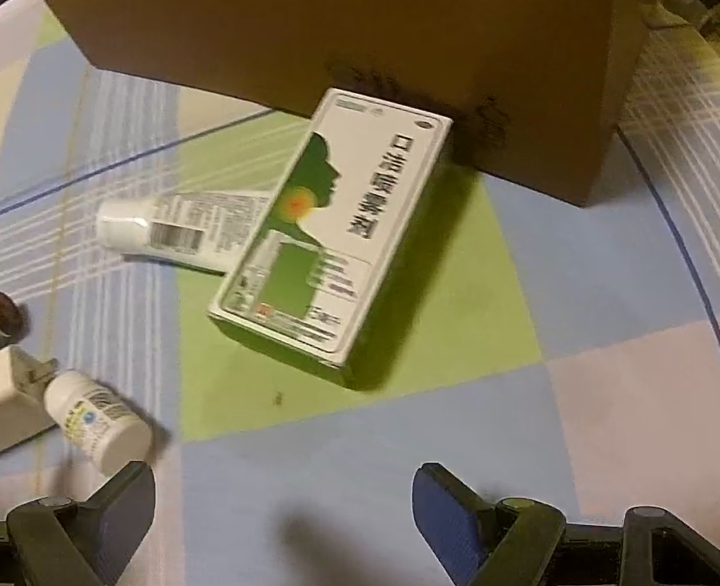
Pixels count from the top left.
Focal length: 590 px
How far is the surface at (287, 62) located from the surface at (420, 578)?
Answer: roughly 228 mm
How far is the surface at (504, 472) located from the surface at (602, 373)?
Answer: roughly 53 mm
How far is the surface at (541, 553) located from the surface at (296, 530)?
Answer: roughly 145 mm
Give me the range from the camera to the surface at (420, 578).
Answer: roughly 189 mm
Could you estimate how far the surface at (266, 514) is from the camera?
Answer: roughly 210 mm
